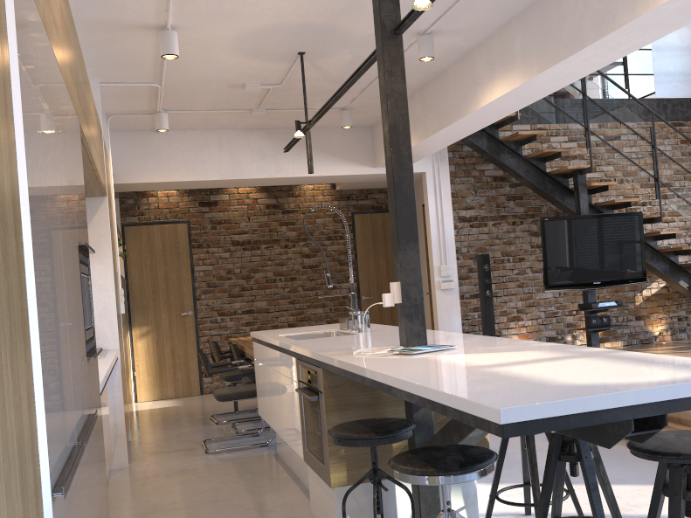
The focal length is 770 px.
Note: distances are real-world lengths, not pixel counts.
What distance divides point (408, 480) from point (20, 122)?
4.92 ft

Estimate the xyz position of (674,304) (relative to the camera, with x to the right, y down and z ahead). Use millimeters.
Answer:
(3986, 549, 9180)

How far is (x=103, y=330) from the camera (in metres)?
5.74

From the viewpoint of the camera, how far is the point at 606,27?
4.09m

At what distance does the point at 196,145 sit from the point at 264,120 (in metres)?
0.77

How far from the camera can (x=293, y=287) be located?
9.83 metres

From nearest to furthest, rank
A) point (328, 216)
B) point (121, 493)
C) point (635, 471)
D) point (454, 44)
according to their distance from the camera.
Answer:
1. point (635, 471)
2. point (121, 493)
3. point (454, 44)
4. point (328, 216)

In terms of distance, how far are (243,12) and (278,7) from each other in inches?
8.6

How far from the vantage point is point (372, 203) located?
10139 mm

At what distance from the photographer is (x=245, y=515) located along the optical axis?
13.8ft

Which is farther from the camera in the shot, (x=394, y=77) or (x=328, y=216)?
(x=328, y=216)

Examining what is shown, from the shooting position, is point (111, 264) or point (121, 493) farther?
point (111, 264)

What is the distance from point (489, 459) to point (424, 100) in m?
4.81

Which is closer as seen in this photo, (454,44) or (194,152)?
(454,44)

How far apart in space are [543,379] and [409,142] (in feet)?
5.42

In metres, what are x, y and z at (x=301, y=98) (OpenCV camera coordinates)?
(-0.38, -1.41, 6.86)

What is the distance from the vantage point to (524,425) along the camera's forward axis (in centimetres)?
174

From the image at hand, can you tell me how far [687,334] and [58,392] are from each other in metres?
8.81

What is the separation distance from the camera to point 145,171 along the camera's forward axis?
25.4 ft

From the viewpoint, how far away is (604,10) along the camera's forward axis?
161 inches

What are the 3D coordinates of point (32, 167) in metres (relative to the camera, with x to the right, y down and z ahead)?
(-0.67, -0.20, 1.71)

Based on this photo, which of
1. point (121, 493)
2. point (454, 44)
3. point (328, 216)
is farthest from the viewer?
point (328, 216)

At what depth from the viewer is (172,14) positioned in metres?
4.62
